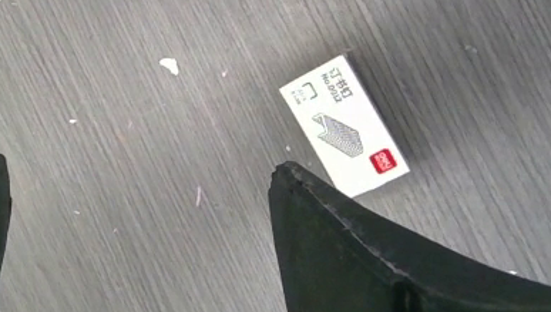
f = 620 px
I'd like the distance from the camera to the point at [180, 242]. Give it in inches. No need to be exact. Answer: 12 inches
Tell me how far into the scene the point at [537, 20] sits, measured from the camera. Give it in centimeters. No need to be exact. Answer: 26 centimeters
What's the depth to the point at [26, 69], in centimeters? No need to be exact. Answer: 31 centimeters
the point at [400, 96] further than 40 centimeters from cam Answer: nope
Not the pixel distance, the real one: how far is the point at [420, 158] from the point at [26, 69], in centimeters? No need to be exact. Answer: 20 centimeters
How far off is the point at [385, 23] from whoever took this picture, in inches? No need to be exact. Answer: 11 inches
